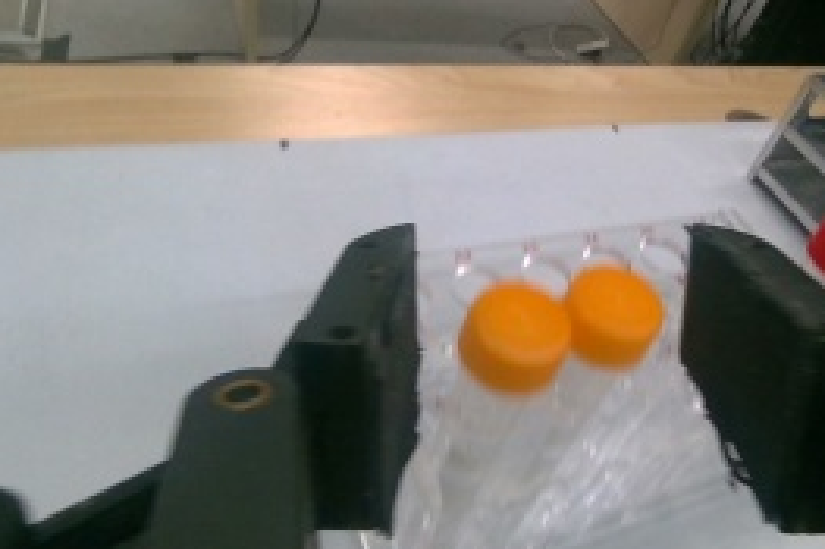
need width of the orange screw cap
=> approx. 1.9 cm
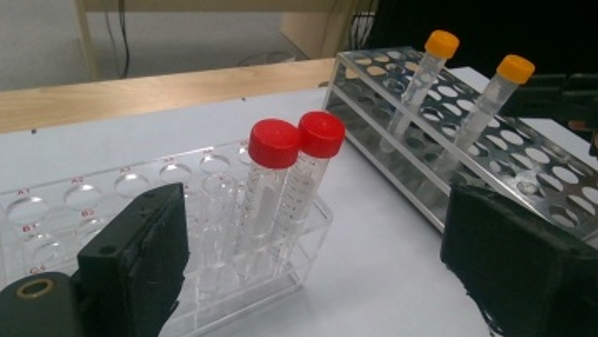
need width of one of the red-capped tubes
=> approx. 2.0 cm
